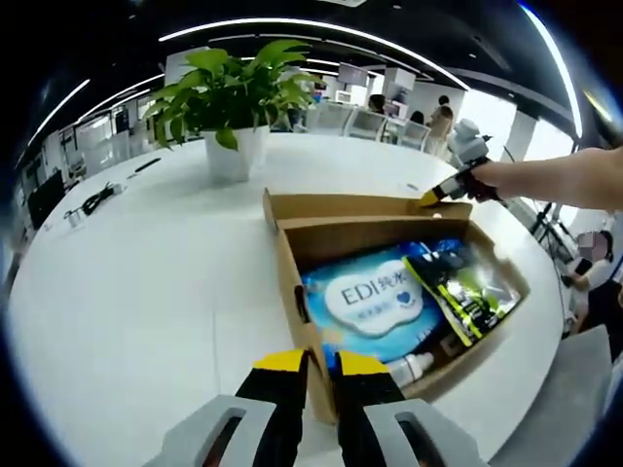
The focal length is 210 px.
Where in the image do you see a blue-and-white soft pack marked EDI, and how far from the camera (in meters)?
[365,303], 0.192 meters

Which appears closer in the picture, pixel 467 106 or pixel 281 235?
pixel 281 235

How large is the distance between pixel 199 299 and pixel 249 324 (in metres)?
0.073

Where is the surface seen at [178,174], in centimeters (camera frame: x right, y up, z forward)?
(-39.6, 21.3, 44.1)

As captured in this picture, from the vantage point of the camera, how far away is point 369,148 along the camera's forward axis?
0.792 m

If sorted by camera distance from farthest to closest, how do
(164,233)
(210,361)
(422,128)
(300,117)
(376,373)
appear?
(422,128)
(300,117)
(164,233)
(210,361)
(376,373)

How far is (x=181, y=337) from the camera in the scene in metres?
0.172

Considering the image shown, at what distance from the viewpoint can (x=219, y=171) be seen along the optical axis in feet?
1.303

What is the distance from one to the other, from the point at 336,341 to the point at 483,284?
0.190m

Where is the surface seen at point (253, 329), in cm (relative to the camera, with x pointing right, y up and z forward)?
(-7.1, -8.2, 19.8)

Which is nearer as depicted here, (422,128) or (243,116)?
(243,116)

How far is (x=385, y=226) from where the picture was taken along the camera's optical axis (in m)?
0.216

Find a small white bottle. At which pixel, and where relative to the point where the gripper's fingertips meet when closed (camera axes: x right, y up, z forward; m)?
(409, 365), offset (0.082, -0.053, 0.030)

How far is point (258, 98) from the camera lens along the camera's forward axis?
0.974 ft

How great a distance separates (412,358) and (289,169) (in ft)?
1.601

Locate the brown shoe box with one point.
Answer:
[292,292]

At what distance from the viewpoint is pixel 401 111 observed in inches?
118.86

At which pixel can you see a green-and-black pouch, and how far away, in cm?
[462,287], 18.8 cm

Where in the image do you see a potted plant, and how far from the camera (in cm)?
[229,108], 28.3 cm

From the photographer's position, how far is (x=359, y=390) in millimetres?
63

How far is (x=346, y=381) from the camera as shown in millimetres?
71

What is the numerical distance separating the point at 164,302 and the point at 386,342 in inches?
10.11
